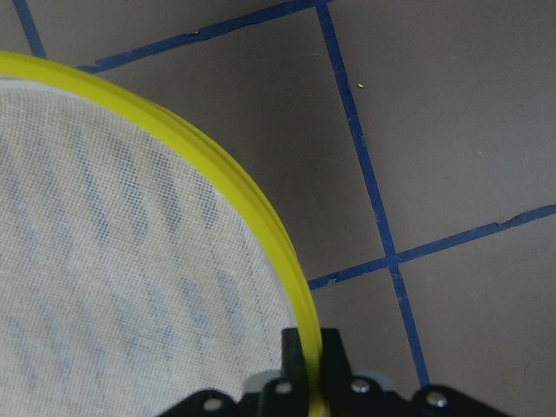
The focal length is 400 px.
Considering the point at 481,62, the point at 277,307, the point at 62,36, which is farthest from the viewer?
the point at 481,62

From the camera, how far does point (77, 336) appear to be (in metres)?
0.180

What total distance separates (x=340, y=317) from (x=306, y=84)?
214 millimetres

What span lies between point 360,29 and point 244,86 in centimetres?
10.9

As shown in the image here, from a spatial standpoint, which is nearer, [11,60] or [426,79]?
[11,60]

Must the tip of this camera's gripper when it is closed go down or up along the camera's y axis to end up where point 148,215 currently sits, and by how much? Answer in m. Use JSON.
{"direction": "up", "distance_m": 0.055}

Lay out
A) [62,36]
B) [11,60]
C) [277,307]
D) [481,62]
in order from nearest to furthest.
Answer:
[11,60] < [277,307] < [62,36] < [481,62]

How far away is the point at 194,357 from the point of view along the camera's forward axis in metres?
0.176

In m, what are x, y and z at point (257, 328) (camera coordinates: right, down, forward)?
(-0.009, 0.050, 0.167)

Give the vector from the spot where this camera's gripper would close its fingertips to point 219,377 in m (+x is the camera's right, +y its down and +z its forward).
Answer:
(-0.038, 0.016, 0.015)

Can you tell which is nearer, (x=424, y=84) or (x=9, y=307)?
(x=9, y=307)

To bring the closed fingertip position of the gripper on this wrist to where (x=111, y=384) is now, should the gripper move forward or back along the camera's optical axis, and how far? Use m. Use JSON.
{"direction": "forward", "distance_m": 0.021}

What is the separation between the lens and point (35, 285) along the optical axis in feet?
0.568

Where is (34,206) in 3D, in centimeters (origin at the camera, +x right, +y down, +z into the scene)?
(-9.9, -0.1, 16.2)

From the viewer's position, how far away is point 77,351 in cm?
18.0

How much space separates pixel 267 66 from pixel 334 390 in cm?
28.7

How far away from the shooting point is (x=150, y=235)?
16.4 centimetres

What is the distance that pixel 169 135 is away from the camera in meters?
0.122

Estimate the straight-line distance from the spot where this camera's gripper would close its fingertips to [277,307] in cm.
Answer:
2.2

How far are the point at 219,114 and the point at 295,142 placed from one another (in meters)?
0.070

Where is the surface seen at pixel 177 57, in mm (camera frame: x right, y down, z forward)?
(-85, -126, 338)

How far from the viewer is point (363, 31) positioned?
0.344 m

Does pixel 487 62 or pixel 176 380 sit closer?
pixel 176 380

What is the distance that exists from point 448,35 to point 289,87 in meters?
0.145

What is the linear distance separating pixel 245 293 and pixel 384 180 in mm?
234

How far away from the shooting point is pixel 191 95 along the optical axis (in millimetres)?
343

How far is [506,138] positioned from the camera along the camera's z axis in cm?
36.4
